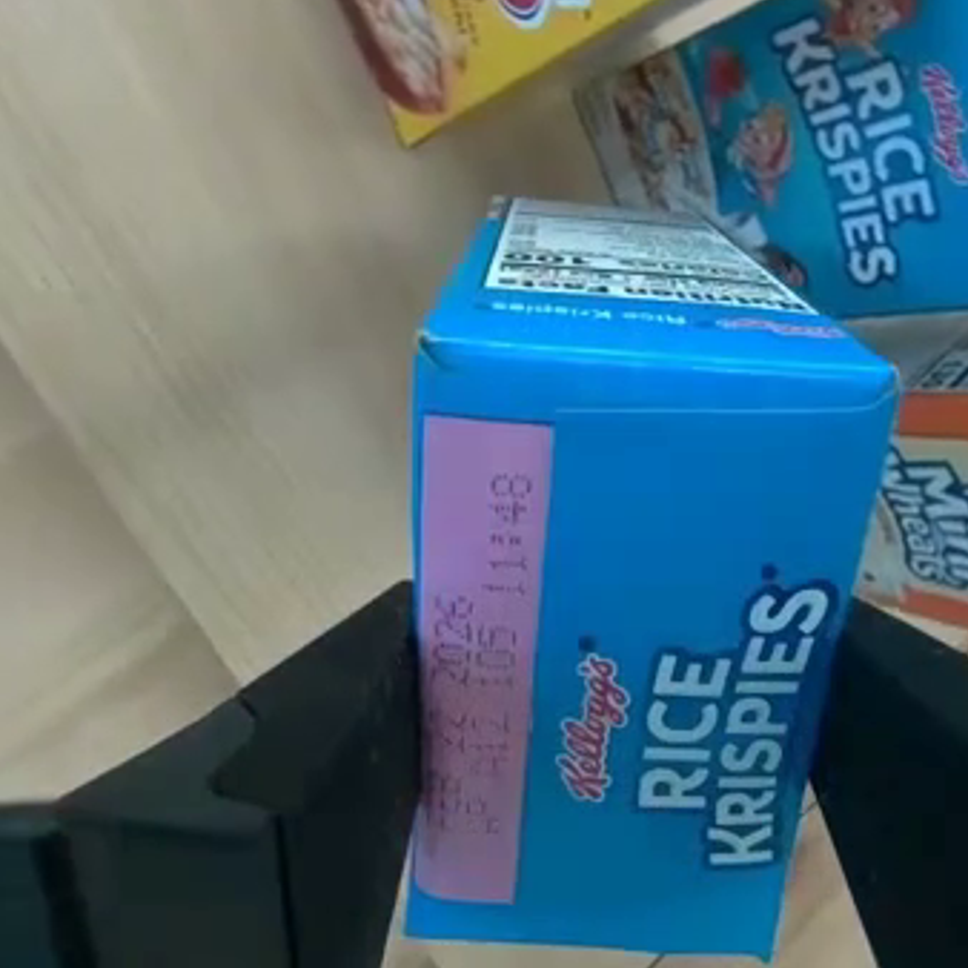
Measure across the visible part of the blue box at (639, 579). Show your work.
Actual size ≈ 4.1 cm
Endpoints: (414, 567), (854, 591)
Size in pixels = √((854 - 414)² + (591 - 567)²) = 441 px
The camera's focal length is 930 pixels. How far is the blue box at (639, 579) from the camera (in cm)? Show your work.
Distance = focal length × actual size / size in pixels = 930 × 4.1 / 441 = 8.6 cm
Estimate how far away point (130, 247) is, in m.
0.202
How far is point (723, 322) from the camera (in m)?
0.092
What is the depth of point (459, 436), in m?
0.080
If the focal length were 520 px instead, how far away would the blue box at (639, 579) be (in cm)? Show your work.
Distance = focal length × actual size / size in pixels = 520 × 4.1 / 441 = 4.8 cm
